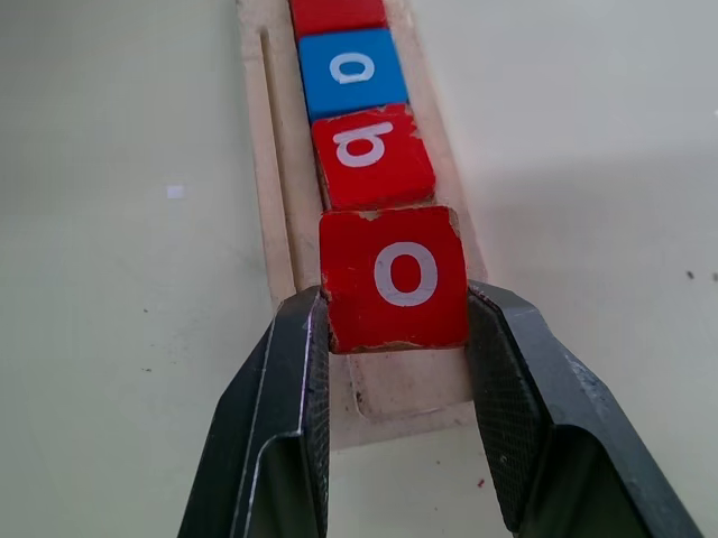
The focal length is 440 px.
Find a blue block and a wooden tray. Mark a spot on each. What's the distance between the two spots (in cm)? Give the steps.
Blue block: at (350, 67), depth ≈ 14.3 cm
Wooden tray: at (402, 392), depth ≈ 11.1 cm
Gap across the image ≈ 9.7 cm
Depth gap = 14.3 - 11.1 = 3.2 cm
Total distance = √(gap across the image² + depth gap²) = √(9.7² + 3.2²) = 10.2 cm
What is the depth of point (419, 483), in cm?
10.1
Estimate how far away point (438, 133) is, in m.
0.138
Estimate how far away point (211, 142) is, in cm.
14.3
